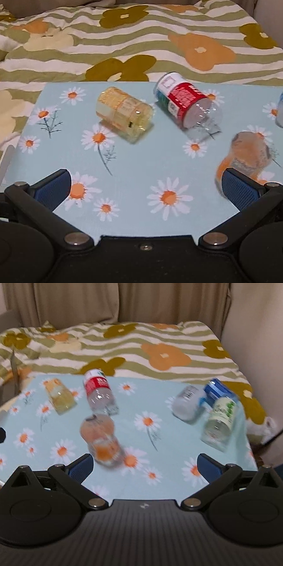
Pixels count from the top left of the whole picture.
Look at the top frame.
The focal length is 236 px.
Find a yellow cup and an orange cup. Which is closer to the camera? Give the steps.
Yellow cup: at (124, 113), depth ≈ 35.6 cm
Orange cup: at (247, 153), depth ≈ 26.3 cm
Compare the depths: 26.3 < 35.6
Closer to the camera: orange cup
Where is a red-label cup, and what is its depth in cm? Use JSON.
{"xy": [186, 104], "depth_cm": 37.2}
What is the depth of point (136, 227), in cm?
28.1
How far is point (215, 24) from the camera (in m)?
1.128
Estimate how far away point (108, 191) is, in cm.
31.8
